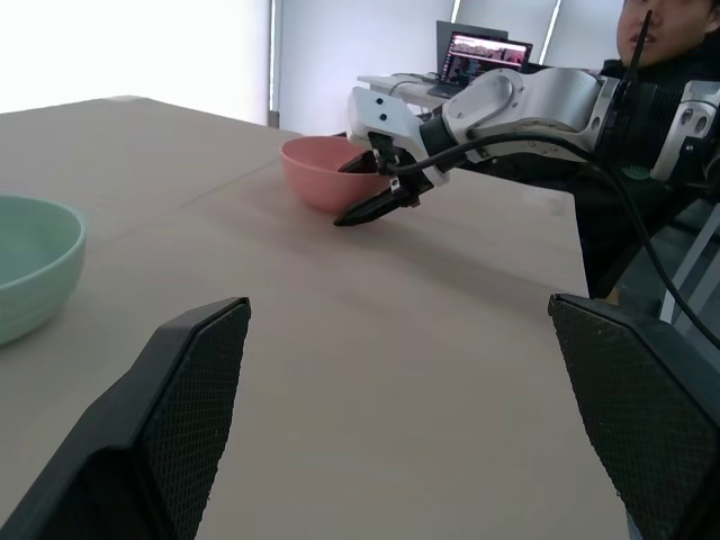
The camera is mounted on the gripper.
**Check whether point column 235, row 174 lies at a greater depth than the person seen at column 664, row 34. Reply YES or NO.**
NO

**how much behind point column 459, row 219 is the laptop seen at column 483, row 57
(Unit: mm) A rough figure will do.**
941 millimetres

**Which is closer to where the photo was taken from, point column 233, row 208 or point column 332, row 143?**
point column 233, row 208

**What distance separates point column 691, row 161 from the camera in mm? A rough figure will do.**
297 millimetres

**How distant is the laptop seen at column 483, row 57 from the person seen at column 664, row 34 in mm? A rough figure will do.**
661 millimetres

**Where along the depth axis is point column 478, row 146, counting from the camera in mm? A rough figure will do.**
358 millimetres

